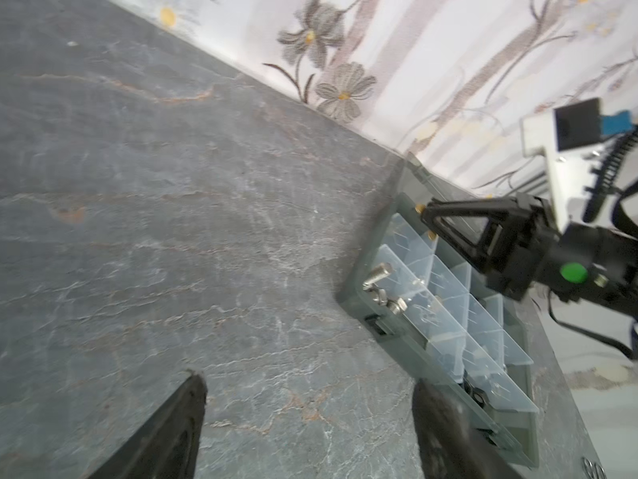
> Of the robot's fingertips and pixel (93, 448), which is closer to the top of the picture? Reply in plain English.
The robot's fingertips are nearer the top of the picture than pixel (93, 448).
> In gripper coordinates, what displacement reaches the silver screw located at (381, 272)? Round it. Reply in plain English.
Measured from the fingertips in the gripper frame, the silver screw located at (381, 272) lies 0.08 metres to the right, 0.08 metres down and 0.19 metres forward.
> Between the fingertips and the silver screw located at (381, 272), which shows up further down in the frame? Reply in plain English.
In the frame, the fingertips appear further down.
